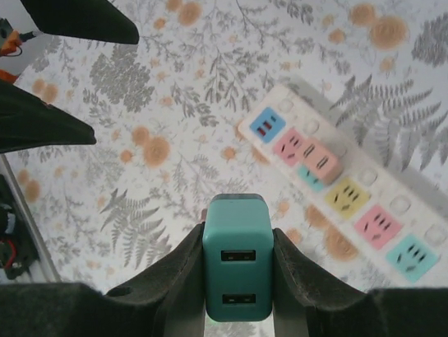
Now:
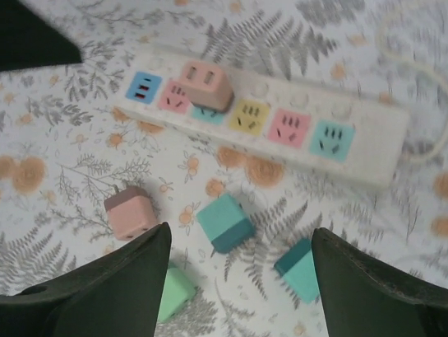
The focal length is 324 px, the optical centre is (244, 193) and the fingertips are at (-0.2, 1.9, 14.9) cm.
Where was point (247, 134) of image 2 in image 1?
[337, 214]
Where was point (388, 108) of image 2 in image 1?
out of view
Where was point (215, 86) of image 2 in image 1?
[325, 174]
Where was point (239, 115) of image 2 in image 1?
[338, 192]
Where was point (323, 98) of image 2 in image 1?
[424, 214]
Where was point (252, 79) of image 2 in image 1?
[365, 163]
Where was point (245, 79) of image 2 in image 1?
[358, 160]
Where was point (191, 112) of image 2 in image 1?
[297, 169]
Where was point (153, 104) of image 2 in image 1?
[269, 145]
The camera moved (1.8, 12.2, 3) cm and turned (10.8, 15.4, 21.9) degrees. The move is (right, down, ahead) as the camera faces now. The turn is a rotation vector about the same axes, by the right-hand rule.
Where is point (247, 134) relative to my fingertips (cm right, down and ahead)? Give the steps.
Match in image 1: (337, 214)
Lens distortion: small
Corrected for the turn = (337, 214) rotated by (-10.8, -15.4, -21.9) degrees = (263, 254)
Disparity in y = 254 - 134 = 120 px
Pixels from centre = 254 - 193 = 61 px
Depth = (focal length * move down - pixels from centre * move ahead) / disparity = (324 * 12.2 - 61 * 3) / 120 = (3952.8 - 183) / 120 = 3769.8 / 120 = 31.4 cm
Right of the camera = (x - centre x) * depth / focal length = (247 - 244) * 31.4 / 324 = 0.3 cm
Down from the camera = (y - centre y) * depth / focal length = (134 - 193) * 31.4 / 324 = -5.7 cm
From the fingertips = (right, down, depth) - fingertips = (0.3, -5.7, 31.4) - (-0.2, 1.9, 14.9) = (0.5, -7.6, 16.5) cm
Between the fingers? no
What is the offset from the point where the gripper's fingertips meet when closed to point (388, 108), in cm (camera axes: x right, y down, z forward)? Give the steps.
Match in image 1: out of view, so can't triangulate
Depth by eye: about 29.6 cm
Right of the camera = (x - centre x) * depth / focal length = (388 - 244) * 29.6 / 324 = 13.2 cm
Down from the camera = (y - centre y) * depth / focal length = (108 - 193) * 29.6 / 324 = -7.8 cm
From the fingertips = (right, down, depth) - fingertips = (13.2, -7.8, 29.6) - (-0.2, 1.9, 14.9) = (13.4, -9.7, 14.7) cm
Between the fingers? no
